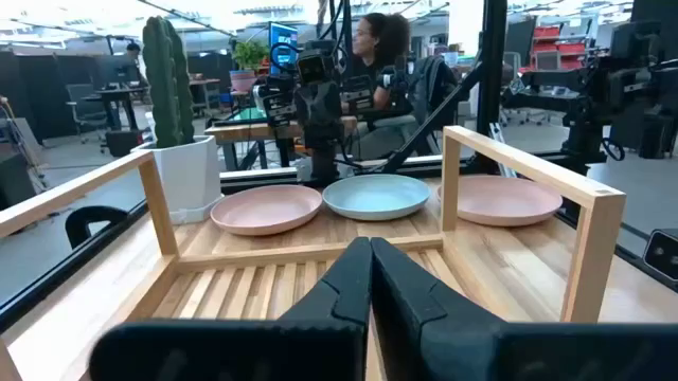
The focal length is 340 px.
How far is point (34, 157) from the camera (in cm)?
344.4
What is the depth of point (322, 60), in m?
0.579
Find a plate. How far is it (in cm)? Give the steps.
Pixel: (368, 197)
Opposite edges: (323, 197), (428, 197)
Apparent size = 428 - 323 = 105 px
True size ≈ 19.1 cm
Depth = focal length × true size / apparent size = 340 × 19.1 / 105 = 61.8 cm
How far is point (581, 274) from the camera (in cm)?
21.4
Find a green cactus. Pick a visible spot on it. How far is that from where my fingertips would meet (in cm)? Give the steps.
Where the fingertips would meet: at (373, 253), depth ≈ 11.0 cm
Green cactus: at (163, 49), depth ≈ 55.7 cm
Ahead = object depth - fingertip depth = 55.7 - 11.0 = 44.7 cm
Right of the fingertips ≈ -30.1 cm
Down from the fingertips ≈ -25.5 cm
Total distance = √(ahead² + right² + down²) = √(44.7² + (-30.1)² + (-25.5)²) = 59.6 cm
